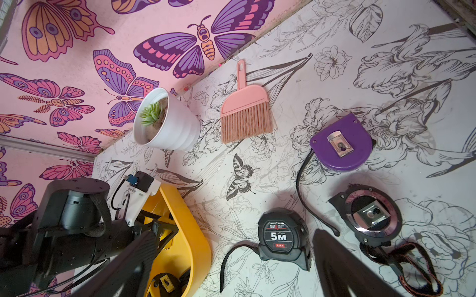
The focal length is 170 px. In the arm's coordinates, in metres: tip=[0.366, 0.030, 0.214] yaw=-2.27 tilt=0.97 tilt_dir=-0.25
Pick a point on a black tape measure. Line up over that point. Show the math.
Black tape measure: at (283, 233)
Going straight down, the gripper lands at: (300, 226)
Gap right in the image ≈ -0.023 m
Gap up in the image ≈ -0.009 m
Image right, in the arm's axes = (cos(yaw), sin(yaw)) = (cos(-2.27), sin(-2.27)) = (-0.644, -0.765)
Image up, in the arm's axes = (-sin(yaw), cos(yaw)) = (0.765, -0.644)
Move = gap right · image right + gap up · image up = -0.023 · (-0.644, -0.765) + (-0.009) · (0.765, -0.644) = (0.008, 0.023) m
New position = tip + move = (0.366, 0.030) + (0.008, 0.023) = (0.374, 0.053) m
Length of the move = √(0.008² + 0.023²) = 0.024 m
Lined up to begin with (within 0.02 m)? 0.024 ≥ 0.02, so no
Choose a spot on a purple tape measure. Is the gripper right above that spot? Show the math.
Purple tape measure: at (341, 145)
Going straight down, the gripper lands at: (300, 226)
Gap right in the image ≈ 0.066 m
Gap up in the image ≈ 0.096 m
Image right, in the arm's axes = (cos(yaw), sin(yaw)) = (cos(-2.27), sin(-2.27)) = (-0.644, -0.765)
Image up, in the arm's axes = (-sin(yaw), cos(yaw)) = (0.765, -0.644)
Move = gap right · image right + gap up · image up = 0.066 · (-0.644, -0.765) + 0.096 · (0.765, -0.644) = (0.031, -0.112) m
New position = tip + move = (0.366, 0.030) + (0.031, -0.112) = (0.397, -0.082) m
Length of the move = √(0.031² + (-0.112)²) = 0.116 m
Lined up (within 0.02 m)? 0.116 ≥ 0.02, so no
